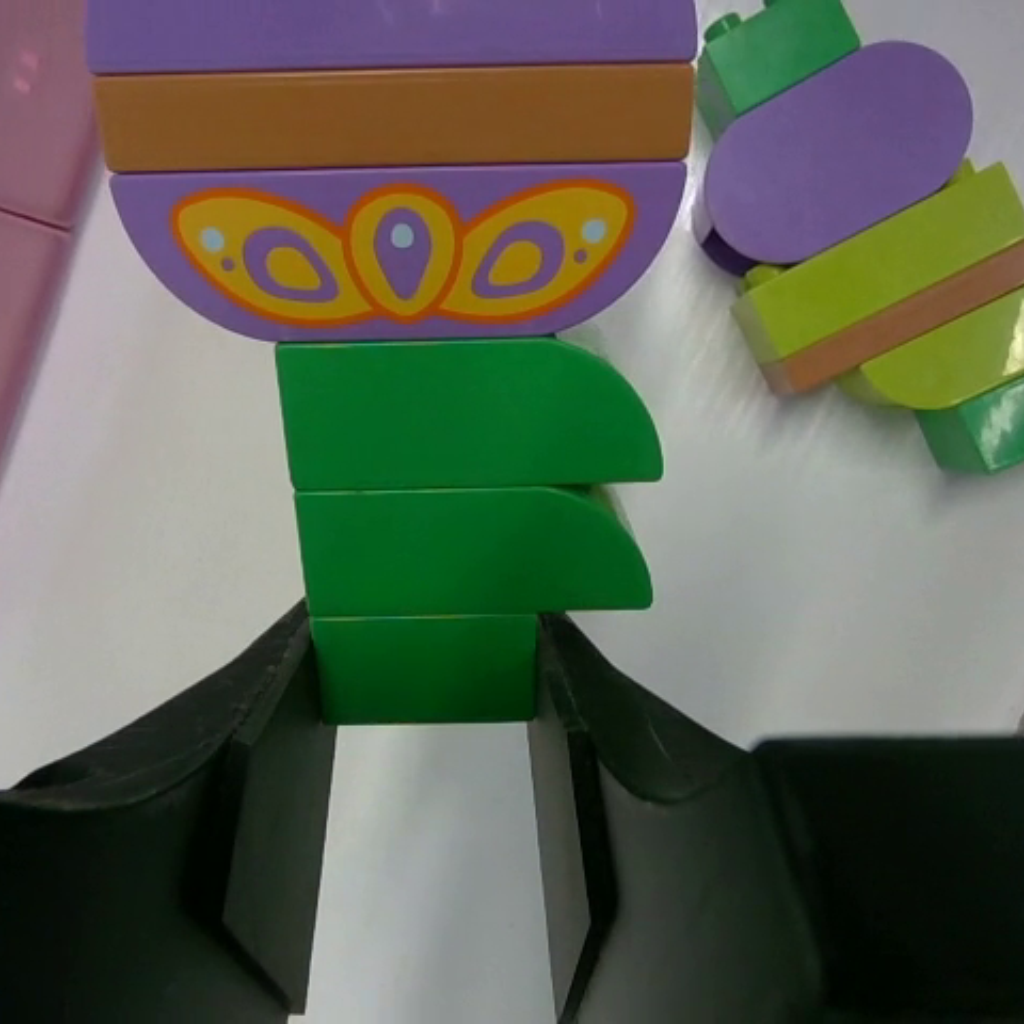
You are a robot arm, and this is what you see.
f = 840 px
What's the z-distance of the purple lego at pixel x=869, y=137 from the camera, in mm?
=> It's about 196 millimetres away.
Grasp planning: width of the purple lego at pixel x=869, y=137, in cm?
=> 3.8 centimetres or so.
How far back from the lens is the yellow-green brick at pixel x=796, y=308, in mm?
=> 204 millimetres or so.
